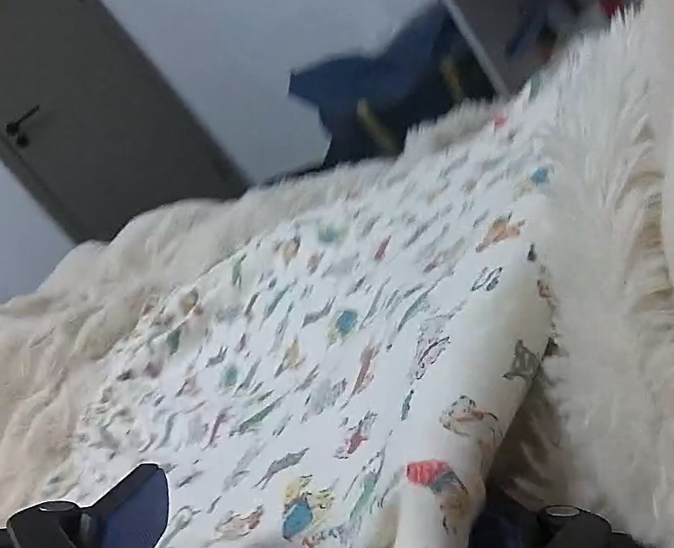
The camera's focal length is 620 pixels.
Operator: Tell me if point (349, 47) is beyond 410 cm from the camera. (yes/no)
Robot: No
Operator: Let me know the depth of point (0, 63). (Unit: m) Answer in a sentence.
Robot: From where the picture was taken, point (0, 63) is about 2.137 m away.
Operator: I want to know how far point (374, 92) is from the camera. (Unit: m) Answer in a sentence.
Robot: Point (374, 92) is at a depth of 1.573 m.
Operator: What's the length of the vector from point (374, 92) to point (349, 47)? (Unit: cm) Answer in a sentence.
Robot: The direct distance between point (374, 92) and point (349, 47) works out to 62.0 cm.
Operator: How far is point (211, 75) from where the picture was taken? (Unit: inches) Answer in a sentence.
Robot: Point (211, 75) appears at a camera distance of 98.2 in.
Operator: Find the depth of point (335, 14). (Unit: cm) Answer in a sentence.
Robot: The depth of point (335, 14) is 202.3 cm.
